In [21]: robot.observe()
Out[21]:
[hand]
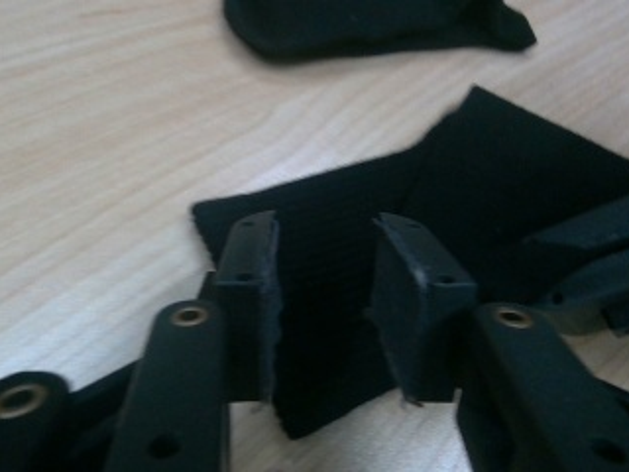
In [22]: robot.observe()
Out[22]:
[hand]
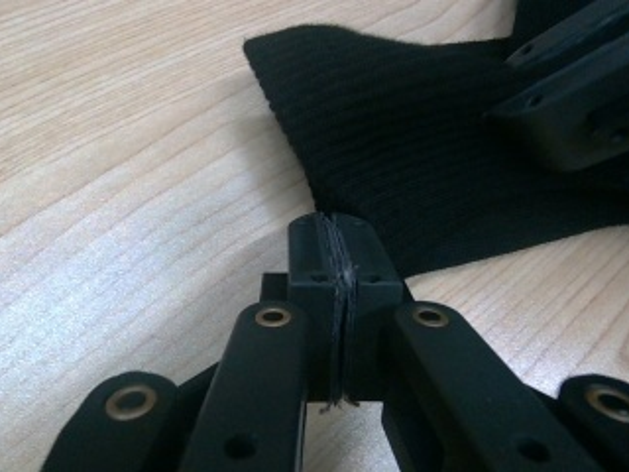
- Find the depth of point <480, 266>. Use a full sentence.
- Measured from the camera, point <480, 266> is 12.2 centimetres away.
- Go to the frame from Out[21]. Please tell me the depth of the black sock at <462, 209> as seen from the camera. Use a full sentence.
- The depth at the black sock at <462, 209> is 14.6 centimetres.
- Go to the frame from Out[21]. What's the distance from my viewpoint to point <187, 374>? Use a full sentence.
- The distance between the lens and point <187, 374> is 5.6 centimetres.
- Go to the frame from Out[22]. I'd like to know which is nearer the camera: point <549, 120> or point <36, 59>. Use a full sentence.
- Point <549, 120> and point <36, 59> differ in depth, and the closer of them is point <549, 120>.
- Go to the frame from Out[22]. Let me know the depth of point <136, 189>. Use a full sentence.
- Along the camera's viewing axis, point <136, 189> is 11.6 centimetres out.
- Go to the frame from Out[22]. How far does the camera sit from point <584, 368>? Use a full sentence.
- Point <584, 368> sits 11.5 centimetres from the camera.
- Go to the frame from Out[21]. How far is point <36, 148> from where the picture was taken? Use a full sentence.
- Seen from the camera, point <36, 148> lies at a depth of 14.4 centimetres.
